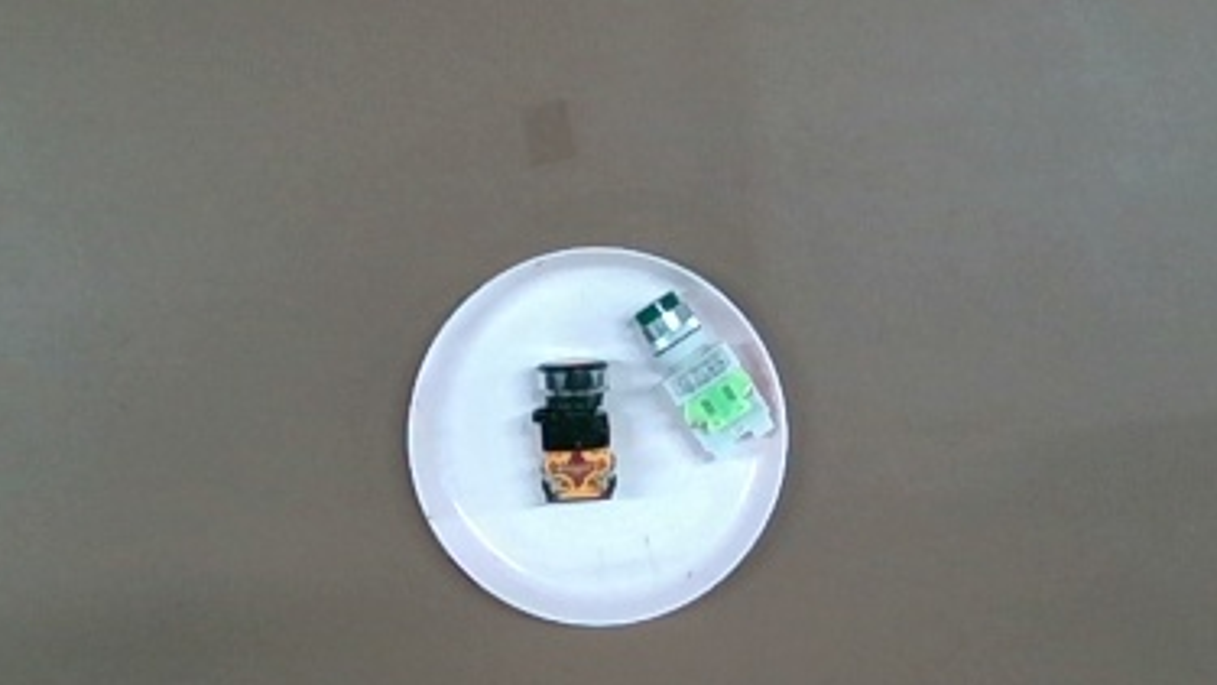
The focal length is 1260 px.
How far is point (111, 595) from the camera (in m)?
0.633
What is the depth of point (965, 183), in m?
0.622
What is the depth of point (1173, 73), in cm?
62.0
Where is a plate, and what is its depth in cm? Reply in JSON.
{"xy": [598, 556], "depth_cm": 63.1}
